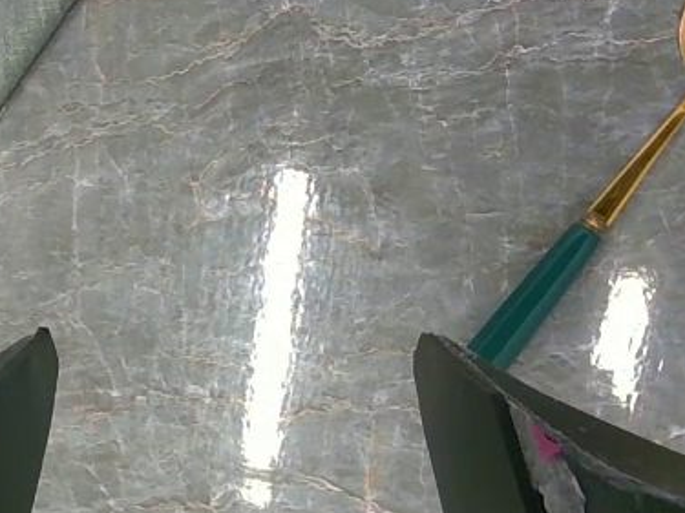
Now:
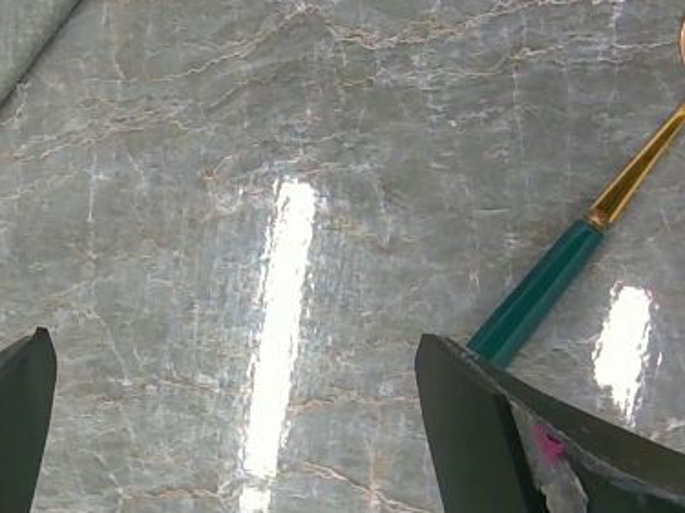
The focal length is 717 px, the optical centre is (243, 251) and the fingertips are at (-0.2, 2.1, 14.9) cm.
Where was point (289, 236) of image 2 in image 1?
[278, 242]
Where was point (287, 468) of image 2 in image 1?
[280, 479]
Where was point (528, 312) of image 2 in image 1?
[525, 318]
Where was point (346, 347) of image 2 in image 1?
[338, 356]
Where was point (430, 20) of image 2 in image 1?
[419, 18]
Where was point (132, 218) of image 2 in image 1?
[117, 225]
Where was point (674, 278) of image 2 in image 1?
[675, 282]
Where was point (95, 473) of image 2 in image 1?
[86, 486]
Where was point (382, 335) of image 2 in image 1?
[375, 342]
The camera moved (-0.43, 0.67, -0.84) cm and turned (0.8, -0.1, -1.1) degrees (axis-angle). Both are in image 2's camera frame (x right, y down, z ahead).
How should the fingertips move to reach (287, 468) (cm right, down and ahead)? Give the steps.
Match in image 1: (280, 479)
Lens distortion: small
Without the rotation = (280, 479) rotated by (-0.8, 0.1, 1.1) degrees = (277, 491)
Shift in y = 491 - 468 = 23 px
Pixels from centre = 491 - 251 = 240 px
Depth = (focal length * move down - pixels from centre * move ahead) / shift = (717 * 0.67 - 240 * (-0.84)) / 23 = (480.39 - (-201.6)) / 23 = 681.99 / 23 = 29.7 cm
Right of the camera = (x - centre x) * depth / focal length = (287 - 243) * 29.7 / 717 = 1.8 cm
Down from the camera = (y - centre y) * depth / focal length = (468 - 251) * 29.7 / 717 = 9.0 cm
Offset = (right, down, depth) - fingertips = (1.8, 9.0, 29.7) - (-0.2, 2.1, 14.9) = (2.0, 6.9, 14.8) cm
Between the fingers? no
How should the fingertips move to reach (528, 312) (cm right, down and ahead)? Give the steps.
Match in image 1: (525, 318)
Lens distortion: small
Without the rotation = (525, 318) rotated by (-0.8, 0.1, 1.1) degrees = (525, 334)
Shift in y = 334 - 312 = 22 px
Pixels from centre = 334 - 251 = 83 px
Depth = (focal length * move down - pixels from centre * move ahead) / shift = (717 * 0.67 - 83 * (-0.84)) / 22 = (480.39 - (-69.72)) / 22 = 550.11 / 22 = 25.0 cm
Right of the camera = (x - centre x) * depth / focal length = (528 - 243) * 25.0 / 717 = 9.9 cm
Down from the camera = (y - centre y) * depth / focal length = (312 - 251) * 25.0 / 717 = 2.1 cm
Offset = (right, down, depth) - fingertips = (9.9, 2.1, 25.0) - (-0.2, 2.1, 14.9) = (10.1, 0.0, 10.1) cm
Between the fingers? no
